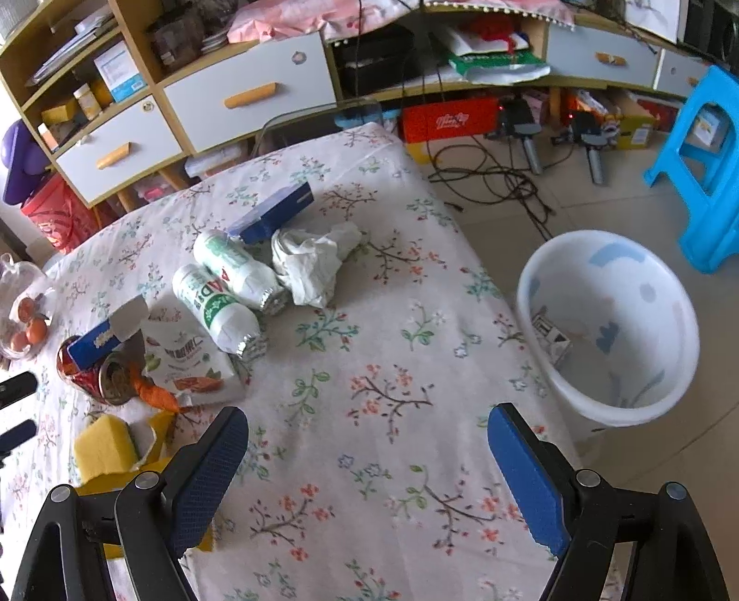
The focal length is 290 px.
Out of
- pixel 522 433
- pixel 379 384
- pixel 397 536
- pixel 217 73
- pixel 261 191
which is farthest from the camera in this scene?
pixel 217 73

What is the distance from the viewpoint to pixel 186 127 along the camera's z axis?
575 mm

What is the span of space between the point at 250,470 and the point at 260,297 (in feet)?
0.439

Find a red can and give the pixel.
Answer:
(93,375)

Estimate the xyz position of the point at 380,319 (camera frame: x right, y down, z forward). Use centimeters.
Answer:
(1.0, 0.8, 23.8)

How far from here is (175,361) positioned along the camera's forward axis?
0.758 ft

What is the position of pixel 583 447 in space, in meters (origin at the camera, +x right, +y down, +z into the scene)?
(0.265, 0.169, 0.296)

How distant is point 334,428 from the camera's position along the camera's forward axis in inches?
8.29

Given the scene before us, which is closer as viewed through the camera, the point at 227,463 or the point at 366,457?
the point at 227,463

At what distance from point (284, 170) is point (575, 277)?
349mm

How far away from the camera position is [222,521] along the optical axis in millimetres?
176

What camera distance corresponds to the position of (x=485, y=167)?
27.47 inches

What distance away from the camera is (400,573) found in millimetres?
149

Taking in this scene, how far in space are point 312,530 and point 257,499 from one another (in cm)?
4.5

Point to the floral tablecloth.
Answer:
[370,370]

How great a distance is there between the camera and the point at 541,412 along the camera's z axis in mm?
180

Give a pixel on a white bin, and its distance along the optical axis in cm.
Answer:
[610,324], 30.6 cm

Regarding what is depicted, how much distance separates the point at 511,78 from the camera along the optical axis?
0.548 meters

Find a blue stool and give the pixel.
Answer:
[702,171]

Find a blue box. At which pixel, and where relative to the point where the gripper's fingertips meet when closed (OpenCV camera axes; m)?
[273, 213], offset (-0.079, -0.116, 0.117)

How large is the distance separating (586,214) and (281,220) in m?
0.684

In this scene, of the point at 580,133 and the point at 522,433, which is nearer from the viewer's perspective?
the point at 522,433

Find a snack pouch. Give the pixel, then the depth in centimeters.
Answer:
[185,365], 23.1 centimeters
